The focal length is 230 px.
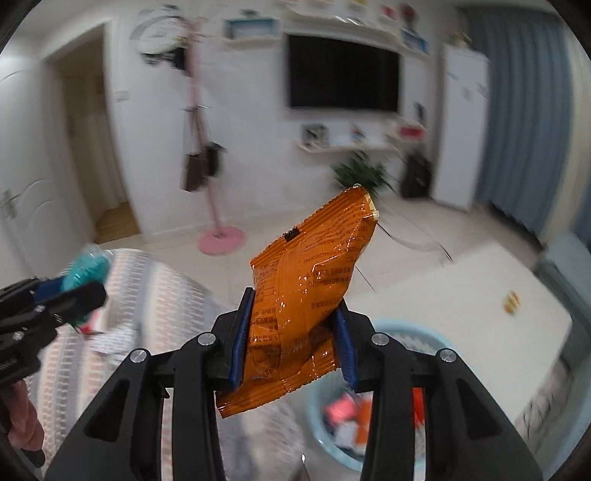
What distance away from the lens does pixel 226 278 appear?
1.432 metres

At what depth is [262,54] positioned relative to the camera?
130.2 centimetres

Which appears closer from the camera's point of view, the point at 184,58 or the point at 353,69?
the point at 184,58

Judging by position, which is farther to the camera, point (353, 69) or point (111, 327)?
point (353, 69)

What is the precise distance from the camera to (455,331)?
57.3cm

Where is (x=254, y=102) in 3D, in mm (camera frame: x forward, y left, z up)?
(1502, 303, 1025)

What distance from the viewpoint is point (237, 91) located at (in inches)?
55.90

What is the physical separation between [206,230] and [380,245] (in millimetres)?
1427

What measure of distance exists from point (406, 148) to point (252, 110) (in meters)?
1.551

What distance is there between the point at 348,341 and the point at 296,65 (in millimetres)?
1837

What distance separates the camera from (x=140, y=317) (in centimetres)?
28.3

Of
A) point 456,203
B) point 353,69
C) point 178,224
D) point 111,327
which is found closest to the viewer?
point 111,327

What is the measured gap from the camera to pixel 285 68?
1.409 meters

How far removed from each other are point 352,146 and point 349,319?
1.962 m

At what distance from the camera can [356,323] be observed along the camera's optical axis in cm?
8.8

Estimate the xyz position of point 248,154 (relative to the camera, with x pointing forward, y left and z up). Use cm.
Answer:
(170.7, 36.4, 66.5)

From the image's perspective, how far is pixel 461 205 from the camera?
2.041 m

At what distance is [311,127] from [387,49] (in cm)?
108.6

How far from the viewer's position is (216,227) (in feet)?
5.640

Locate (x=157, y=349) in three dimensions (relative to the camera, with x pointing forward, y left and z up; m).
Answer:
(0.244, 0.183, -0.144)

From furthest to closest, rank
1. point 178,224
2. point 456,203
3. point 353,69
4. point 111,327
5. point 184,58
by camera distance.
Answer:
1. point 456,203
2. point 178,224
3. point 353,69
4. point 184,58
5. point 111,327

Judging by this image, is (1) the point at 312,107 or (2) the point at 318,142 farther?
(2) the point at 318,142

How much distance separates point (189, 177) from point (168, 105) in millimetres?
627
